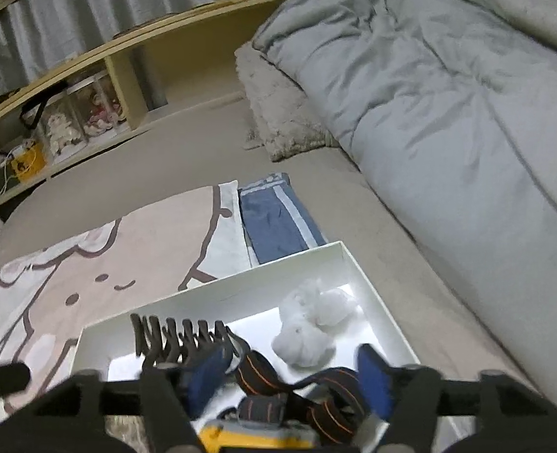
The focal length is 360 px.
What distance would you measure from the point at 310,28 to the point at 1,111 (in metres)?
0.955

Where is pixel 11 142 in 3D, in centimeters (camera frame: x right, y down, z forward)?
(-103.6, -35.2, 109.8)

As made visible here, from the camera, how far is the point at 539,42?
1.340 ft

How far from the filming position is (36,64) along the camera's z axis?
1.045 m

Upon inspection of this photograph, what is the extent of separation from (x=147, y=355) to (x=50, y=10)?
54.47 inches

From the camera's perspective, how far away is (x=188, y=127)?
3.037 feet

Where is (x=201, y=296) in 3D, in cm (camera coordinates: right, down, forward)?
(-7.0, 6.3, 32.1)

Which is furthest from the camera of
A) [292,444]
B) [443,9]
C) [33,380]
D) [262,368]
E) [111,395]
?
[443,9]

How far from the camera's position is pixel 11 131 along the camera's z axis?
3.636 ft

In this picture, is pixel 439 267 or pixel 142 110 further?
pixel 142 110

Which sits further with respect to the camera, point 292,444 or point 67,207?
point 67,207

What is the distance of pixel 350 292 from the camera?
32.8cm

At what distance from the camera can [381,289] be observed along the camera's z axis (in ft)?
1.142

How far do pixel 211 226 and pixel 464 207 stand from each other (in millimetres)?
306

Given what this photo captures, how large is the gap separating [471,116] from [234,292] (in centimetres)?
31.9

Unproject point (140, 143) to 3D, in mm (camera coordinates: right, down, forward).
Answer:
(-380, -234, 933)

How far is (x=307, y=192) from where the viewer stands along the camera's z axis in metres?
0.550

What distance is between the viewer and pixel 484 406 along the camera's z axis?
6.3 cm

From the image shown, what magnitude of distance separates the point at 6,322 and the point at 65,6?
116.8 centimetres

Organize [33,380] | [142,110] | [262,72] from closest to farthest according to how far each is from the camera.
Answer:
[33,380] < [262,72] < [142,110]

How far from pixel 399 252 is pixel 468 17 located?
17.35 inches

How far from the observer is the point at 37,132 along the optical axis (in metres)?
0.987

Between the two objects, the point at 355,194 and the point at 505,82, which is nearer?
the point at 505,82
